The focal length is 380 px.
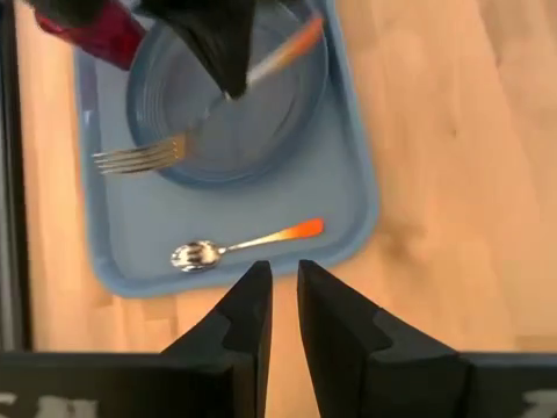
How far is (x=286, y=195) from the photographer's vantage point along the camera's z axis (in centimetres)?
40.4

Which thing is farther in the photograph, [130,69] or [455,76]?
[130,69]

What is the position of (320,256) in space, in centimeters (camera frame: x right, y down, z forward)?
(4.1, 4.6, 37.3)

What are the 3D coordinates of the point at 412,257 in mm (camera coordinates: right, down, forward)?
(126, 46, 366)

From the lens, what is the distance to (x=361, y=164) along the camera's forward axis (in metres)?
0.378

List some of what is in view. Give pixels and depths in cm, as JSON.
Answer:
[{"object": "fork", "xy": [144, 152], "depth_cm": 44.6}, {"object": "orange handle", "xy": [295, 43], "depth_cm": 40.8}, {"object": "orange-handled spoon", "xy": [243, 245], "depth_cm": 40.7}]

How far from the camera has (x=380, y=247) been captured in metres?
0.374

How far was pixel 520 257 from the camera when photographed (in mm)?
343

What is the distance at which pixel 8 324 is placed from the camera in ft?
1.542

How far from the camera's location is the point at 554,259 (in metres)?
0.336

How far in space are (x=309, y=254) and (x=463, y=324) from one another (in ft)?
0.491

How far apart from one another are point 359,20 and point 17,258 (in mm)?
530

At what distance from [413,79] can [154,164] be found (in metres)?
0.298

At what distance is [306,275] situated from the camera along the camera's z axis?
10.0 centimetres

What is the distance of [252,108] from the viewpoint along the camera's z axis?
424 millimetres

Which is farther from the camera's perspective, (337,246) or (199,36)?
(337,246)

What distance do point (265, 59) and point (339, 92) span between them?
95 mm

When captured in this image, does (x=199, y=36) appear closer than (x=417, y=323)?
Yes
